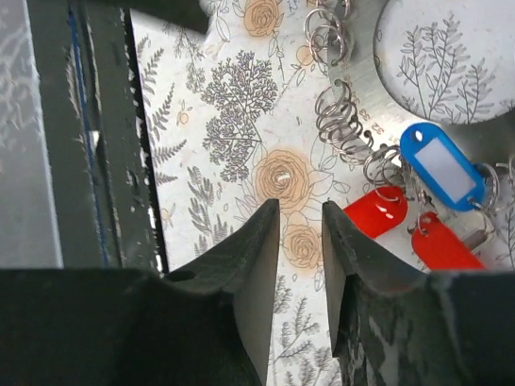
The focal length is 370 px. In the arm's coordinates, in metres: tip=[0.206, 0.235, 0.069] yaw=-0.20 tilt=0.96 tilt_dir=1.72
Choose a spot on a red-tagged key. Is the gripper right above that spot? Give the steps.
Red-tagged key: at (374, 213)
Going straight down, the gripper lands at: (353, 197)
Offset right in the image ≈ 0.015 m
Offset up in the image ≈ -0.007 m
Image right, in the arm's axes = (cos(yaw), sin(yaw)) = (cos(-0.20), sin(-0.20)) = (0.980, -0.199)
Image up, in the arm's axes = (-sin(yaw), cos(yaw)) = (0.199, 0.980)
Move = offset right × image right + offset up × image up = 0.015 × (0.980, -0.199) + (-0.007) × (0.199, 0.980) = (0.013, -0.010) m
New position = tip + move = (0.206, 0.235) + (0.013, -0.010) = (0.219, 0.225) m
Length of the move = √(0.013² + (-0.010)²) = 0.016 m
Lined up (within 0.02 m)? 0.016 < 0.02, so yes
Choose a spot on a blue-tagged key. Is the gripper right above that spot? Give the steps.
Blue-tagged key: at (443, 168)
Going straight down, the gripper lands at: (353, 197)
Offset right in the image ≈ 0.050 m
Offset up in the image ≈ 0.016 m
Image right, in the arm's axes = (cos(yaw), sin(yaw)) = (cos(-0.20), sin(-0.20)) = (0.980, -0.199)
Image up, in the arm's axes = (-sin(yaw), cos(yaw)) = (0.199, 0.980)
Move = offset right × image right + offset up × image up = 0.050 × (0.980, -0.199) + 0.016 × (0.199, 0.980) = (0.052, 0.006) m
New position = tip + move = (0.206, 0.235) + (0.052, 0.006) = (0.258, 0.241) m
Length of the move = √(0.052² + 0.006²) = 0.052 m
Lined up (within 0.02 m)? 0.052 ≥ 0.02, so no
